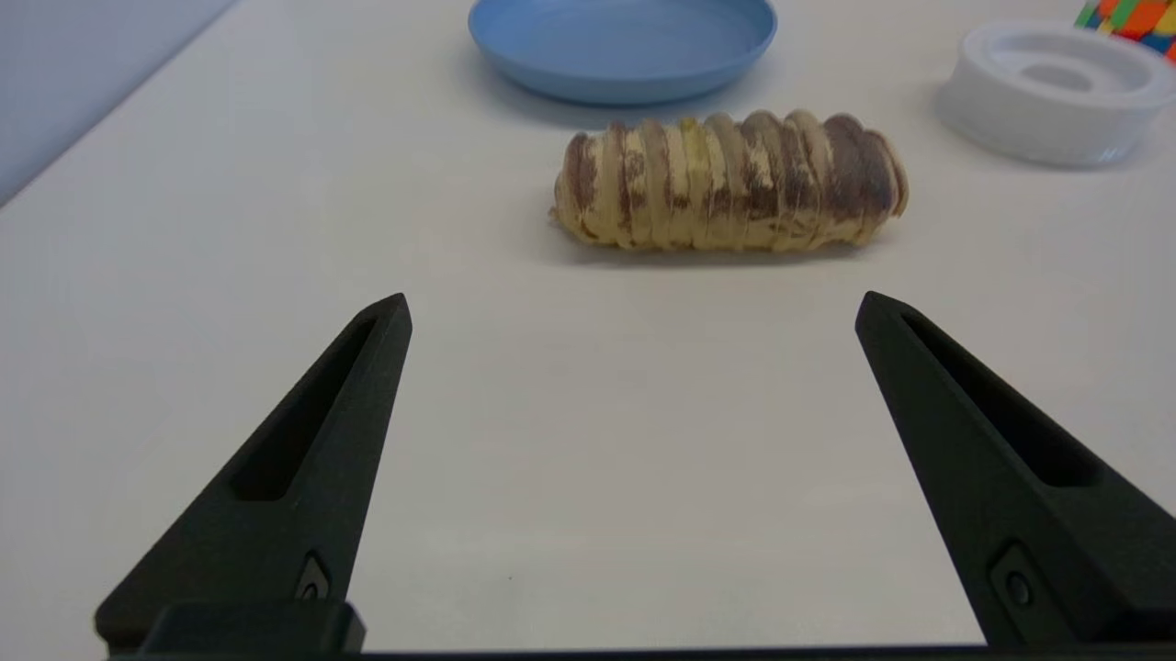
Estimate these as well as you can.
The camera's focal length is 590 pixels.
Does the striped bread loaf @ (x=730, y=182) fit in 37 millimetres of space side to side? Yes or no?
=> no
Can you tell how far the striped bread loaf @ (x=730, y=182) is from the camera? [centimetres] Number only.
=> 23.9
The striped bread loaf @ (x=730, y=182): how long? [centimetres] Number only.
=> 15.1
